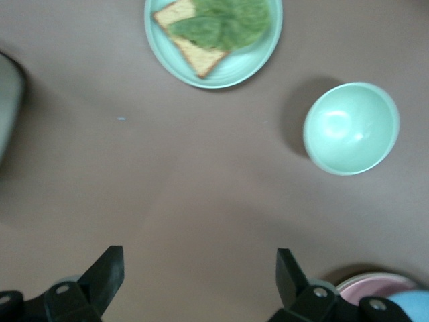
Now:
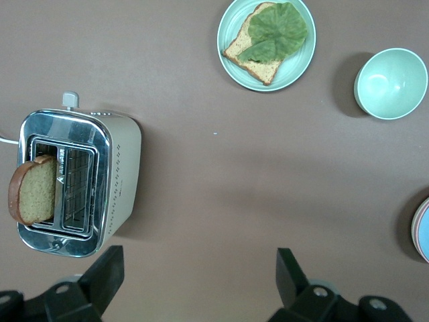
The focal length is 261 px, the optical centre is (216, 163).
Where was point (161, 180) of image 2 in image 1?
[38, 155]
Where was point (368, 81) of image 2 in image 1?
[326, 116]
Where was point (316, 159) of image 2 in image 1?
[236, 191]
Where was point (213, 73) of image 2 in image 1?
[138, 40]
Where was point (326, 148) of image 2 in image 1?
[253, 182]
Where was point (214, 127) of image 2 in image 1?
[121, 110]
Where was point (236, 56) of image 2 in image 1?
[168, 26]
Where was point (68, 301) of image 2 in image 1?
on the gripper
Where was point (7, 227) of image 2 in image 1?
out of view
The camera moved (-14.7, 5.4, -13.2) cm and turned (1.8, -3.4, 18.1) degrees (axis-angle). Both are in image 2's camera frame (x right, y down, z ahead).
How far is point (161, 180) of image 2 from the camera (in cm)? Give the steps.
Match in image 1: (38, 155)
Lens distortion: small
Corrected for the turn = (38, 155) rotated by (-1.8, 3.4, -18.1) degrees = (66, 215)
Shift in x = 66 - 161 = -95 px
Pixels from centre = 66 - 216 = -150 px
Depth = (focal length * move right - pixels from centre * move ahead) / shift = (261 * (-14.7) - (-150) * (-13.2)) / (-95) = (-3836.7 - 1980) / (-95) = -5816.7 / (-95) = 61.2 cm
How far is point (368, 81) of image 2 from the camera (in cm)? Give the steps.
Match in image 1: (326, 116)
Lens distortion: small
Corrected for the turn = (326, 116) rotated by (-1.8, 3.4, -18.1) degrees = (324, 88)
Shift in x = 324 - 368 = -44 px
Pixels from centre = 324 - 216 = 108 px
Depth = (focal length * move right - pixels from centre * move ahead) / shift = (261 * (-14.7) - 108 * (-13.2)) / (-44) = (-3836.7 - (-1425.6)) / (-44) = -2411.1 / (-44) = 54.8 cm
